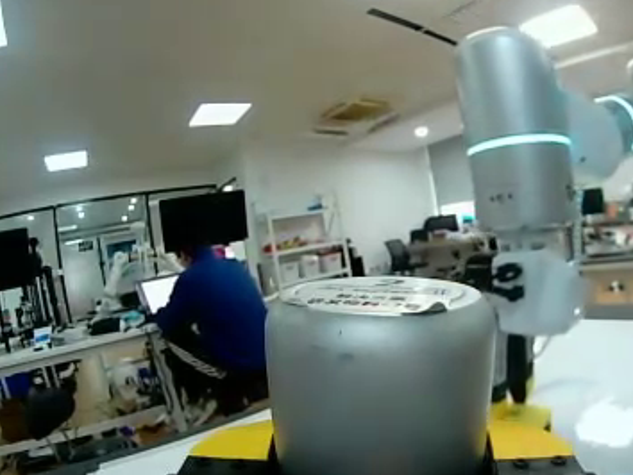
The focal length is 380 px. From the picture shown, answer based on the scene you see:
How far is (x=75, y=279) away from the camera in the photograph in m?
4.98

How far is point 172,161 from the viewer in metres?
5.43

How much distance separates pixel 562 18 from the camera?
7.521 feet

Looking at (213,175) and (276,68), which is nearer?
(276,68)

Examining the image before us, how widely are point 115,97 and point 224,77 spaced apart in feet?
3.57

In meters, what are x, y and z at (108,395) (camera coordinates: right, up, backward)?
(-2.075, -1.433, -3.017)

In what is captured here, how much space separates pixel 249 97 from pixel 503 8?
2.59m

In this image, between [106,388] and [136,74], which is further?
[106,388]

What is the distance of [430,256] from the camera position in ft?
19.34

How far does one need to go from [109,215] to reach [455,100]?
17.329 ft

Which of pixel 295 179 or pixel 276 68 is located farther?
pixel 295 179

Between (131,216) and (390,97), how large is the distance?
4.19m

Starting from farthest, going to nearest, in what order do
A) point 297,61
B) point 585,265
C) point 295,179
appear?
point 295,179, point 297,61, point 585,265

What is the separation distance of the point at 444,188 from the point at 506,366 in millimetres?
6013

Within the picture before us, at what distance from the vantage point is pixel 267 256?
17.175ft

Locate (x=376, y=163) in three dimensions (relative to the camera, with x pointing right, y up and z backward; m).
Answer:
(0.954, 1.220, -6.064)

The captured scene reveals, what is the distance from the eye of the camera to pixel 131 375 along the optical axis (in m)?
2.86

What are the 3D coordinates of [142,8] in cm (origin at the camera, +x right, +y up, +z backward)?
(-121.5, 149.0, -196.1)

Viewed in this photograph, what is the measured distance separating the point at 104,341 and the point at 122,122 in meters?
2.84

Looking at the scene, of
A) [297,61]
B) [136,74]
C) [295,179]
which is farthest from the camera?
[295,179]

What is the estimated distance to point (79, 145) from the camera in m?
3.85

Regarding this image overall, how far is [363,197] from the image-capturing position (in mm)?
5922

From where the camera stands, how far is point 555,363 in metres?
0.48
